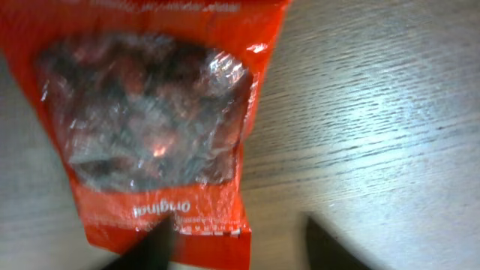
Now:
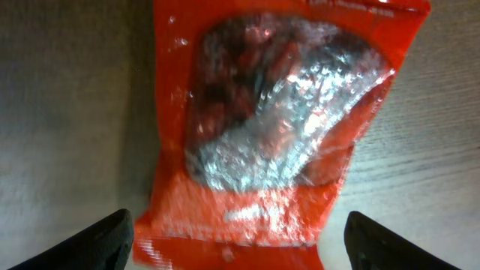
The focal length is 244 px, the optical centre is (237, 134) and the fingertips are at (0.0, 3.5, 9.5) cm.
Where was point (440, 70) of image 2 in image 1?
[362, 48]
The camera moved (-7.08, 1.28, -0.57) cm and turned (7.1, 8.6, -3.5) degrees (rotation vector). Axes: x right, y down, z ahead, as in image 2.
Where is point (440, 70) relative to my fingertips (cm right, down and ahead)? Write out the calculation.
Same point in image 1: (362, 48)
Lens distortion: small
With the camera's turn undone = (362, 48) rotated by (-7.1, -8.6, 3.5) degrees = (319, 91)
Disparity in x = 319 - 440 = -121 px
Pixels from centre = 319 - 237 = 82 px
Depth = (focal length × move right - pixels from centre × move ahead) / disparity = (244 × (-7.08) - 82 × (-0.57)) / (-121) = (-1727.52 - (-46.74)) / (-121) = -1680.78 / (-121) = 13.9 cm
Right of the camera = (x - centre x) × depth / focal length = (440 - 237) × 13.9 / 244 = 11.6 cm
Down from the camera = (y - centre y) × depth / focal length = (70 - 134) × 13.9 / 244 = -3.6 cm
Offset = (right, down, depth) - fingertips = (11.6, -3.6, 13.9) - (0.0, 3.5, 9.5) = (11.6, -7.1, 4.4) cm
Between the fingers? no
